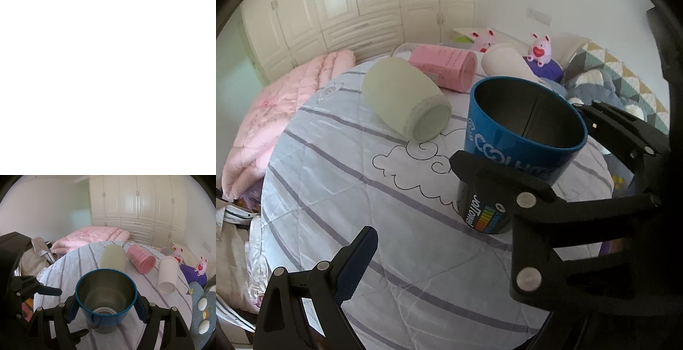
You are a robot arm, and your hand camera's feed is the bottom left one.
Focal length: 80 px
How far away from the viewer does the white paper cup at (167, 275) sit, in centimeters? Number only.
16.2
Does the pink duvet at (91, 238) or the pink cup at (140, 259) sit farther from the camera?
pink duvet
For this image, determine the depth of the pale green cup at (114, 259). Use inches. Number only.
8.1
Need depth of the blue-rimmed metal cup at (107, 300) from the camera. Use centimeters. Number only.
13.0
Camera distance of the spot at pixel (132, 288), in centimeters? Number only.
8.9
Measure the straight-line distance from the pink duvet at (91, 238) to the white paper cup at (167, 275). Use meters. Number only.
0.984
